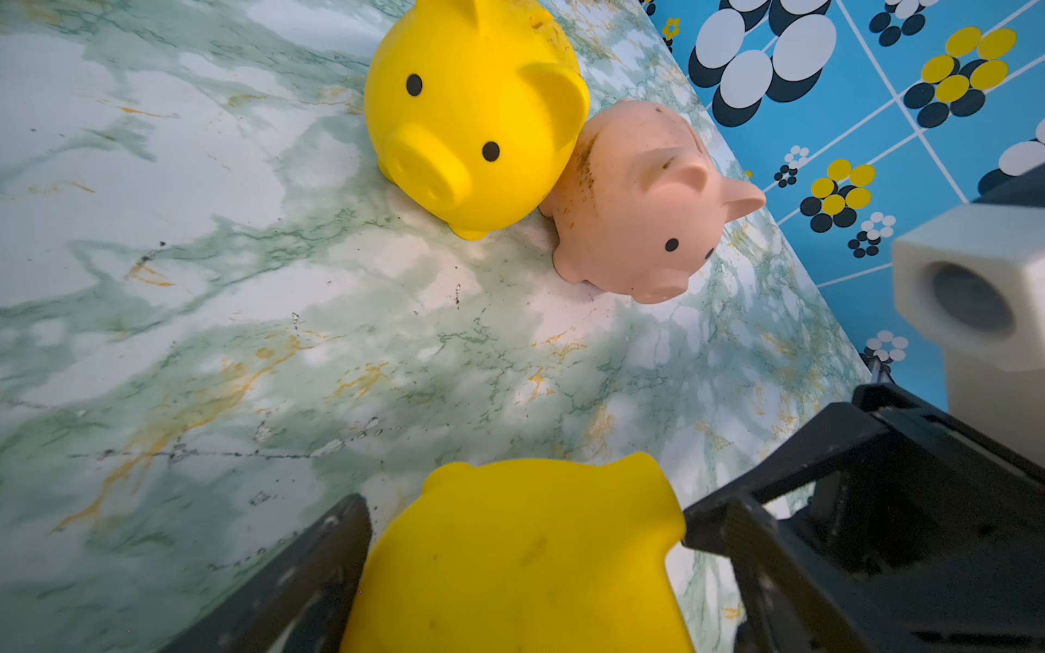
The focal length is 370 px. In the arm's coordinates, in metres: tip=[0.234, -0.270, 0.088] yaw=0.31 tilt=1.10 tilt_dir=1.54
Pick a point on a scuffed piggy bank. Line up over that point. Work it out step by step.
Scuffed piggy bank: at (477, 91)
Where the gripper would land: (437, 524)
Gap right in the picture ≈ -0.033 m (measured parallel to the ground, though from here the point appears right of the landing spot)
Gap up in the picture ≈ 0.136 m
Picture right, in the arm's axes = (cos(yaw), sin(yaw)) = (cos(0.31), sin(0.31)) = (0.952, 0.305)
Picture up, in the arm's axes = (-sin(yaw), cos(yaw)) = (-0.305, 0.952)
Move = gap right × picture right + gap up × picture up = -0.033 × (0.952, 0.305) + 0.136 × (-0.305, 0.952) = (-0.073, 0.119) m
New position = tip + move = (0.234, -0.270) + (-0.073, 0.119) = (0.161, -0.151) m
Length of the move = √((-0.073)² + 0.119²) = 0.140 m
Lined up already (within 0.02 m)? 0.140 ≥ 0.02, so no
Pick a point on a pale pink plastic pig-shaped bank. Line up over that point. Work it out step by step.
Pale pink plastic pig-shaped bank: at (640, 202)
Where the gripper would land: (437, 524)
Gap right in the picture ≈ 0.061 m
Gap up in the picture ≈ 0.136 m
Picture right, in the arm's axes = (cos(yaw), sin(yaw)) = (cos(0.31), sin(0.31)) = (0.952, 0.305)
Picture up, in the arm's axes = (-sin(yaw), cos(yaw)) = (-0.305, 0.952)
Move = gap right × picture right + gap up × picture up = 0.061 × (0.952, 0.305) + 0.136 × (-0.305, 0.952) = (0.017, 0.148) m
New position = tip + move = (0.234, -0.270) + (0.017, 0.148) = (0.251, -0.122) m
Length of the move = √(0.017² + 0.148²) = 0.149 m
Lined up already (within 0.02 m)? 0.149 ≥ 0.02, so no
